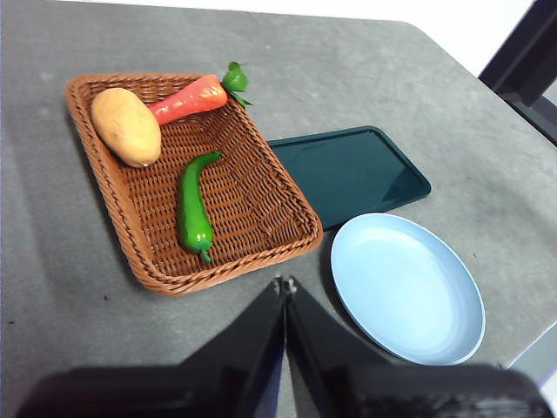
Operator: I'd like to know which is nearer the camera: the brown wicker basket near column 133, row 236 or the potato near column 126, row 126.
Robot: The brown wicker basket
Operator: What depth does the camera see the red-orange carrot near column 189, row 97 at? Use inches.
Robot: About 19.1 inches
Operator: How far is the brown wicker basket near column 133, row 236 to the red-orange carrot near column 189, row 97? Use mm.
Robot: About 217 millimeters
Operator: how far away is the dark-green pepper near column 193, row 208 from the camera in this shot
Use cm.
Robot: About 40.6 centimeters
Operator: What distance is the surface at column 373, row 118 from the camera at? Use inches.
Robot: About 28.8 inches
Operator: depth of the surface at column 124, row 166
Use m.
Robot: About 0.447 meters
